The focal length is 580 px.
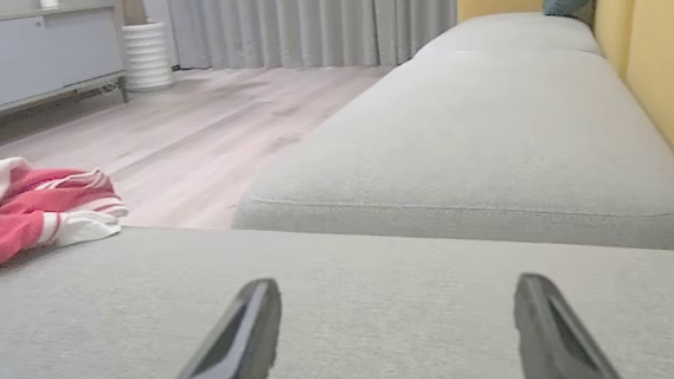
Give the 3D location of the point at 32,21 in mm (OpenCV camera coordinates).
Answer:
(-1325, -725, 2742)

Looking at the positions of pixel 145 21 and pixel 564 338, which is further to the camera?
pixel 145 21

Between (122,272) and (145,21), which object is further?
(145,21)

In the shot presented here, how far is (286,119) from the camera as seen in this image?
8.779 feet

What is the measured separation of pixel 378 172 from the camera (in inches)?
27.75

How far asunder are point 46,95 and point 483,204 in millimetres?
2687

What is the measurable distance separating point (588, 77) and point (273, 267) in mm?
939

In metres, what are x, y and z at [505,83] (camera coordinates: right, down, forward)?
(0.307, -0.192, 1.065)

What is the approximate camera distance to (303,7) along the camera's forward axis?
4021mm

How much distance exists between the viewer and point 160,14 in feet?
13.68

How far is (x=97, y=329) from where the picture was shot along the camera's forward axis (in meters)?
0.37

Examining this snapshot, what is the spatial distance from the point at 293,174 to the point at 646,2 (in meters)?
0.97

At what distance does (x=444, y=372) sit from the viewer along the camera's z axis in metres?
0.29

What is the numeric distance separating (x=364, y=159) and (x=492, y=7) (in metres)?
2.31

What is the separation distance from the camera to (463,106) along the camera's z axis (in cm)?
91.3

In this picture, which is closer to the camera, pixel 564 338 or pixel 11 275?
pixel 564 338

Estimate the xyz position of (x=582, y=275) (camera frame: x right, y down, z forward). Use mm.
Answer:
(165, 58, 378)

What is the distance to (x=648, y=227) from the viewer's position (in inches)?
22.76

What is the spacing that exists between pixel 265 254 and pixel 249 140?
6.305 ft

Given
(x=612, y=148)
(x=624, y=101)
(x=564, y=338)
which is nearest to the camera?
(x=564, y=338)

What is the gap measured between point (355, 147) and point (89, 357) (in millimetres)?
494

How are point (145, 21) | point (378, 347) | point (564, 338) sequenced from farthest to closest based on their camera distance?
point (145, 21)
point (378, 347)
point (564, 338)

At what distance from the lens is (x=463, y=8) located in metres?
2.87
